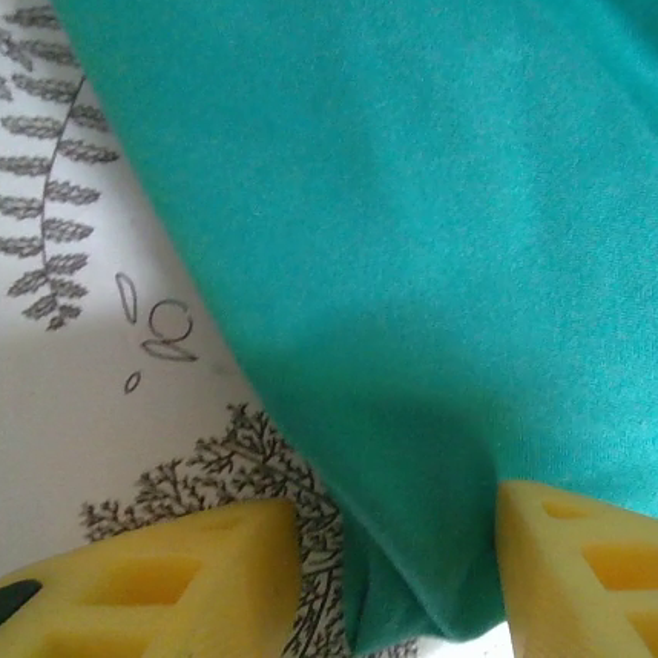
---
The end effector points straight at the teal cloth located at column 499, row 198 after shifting 1.6 centimetres to the right and 4.5 centimetres up.
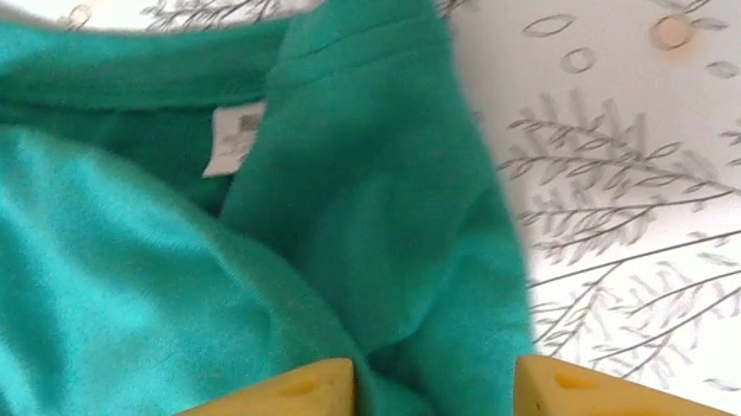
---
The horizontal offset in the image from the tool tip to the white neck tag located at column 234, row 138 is 5.2 centimetres to the left.
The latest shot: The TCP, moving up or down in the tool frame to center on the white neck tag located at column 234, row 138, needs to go 2.0 centimetres up.
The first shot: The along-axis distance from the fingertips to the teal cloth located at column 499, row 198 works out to 1.8 centimetres.
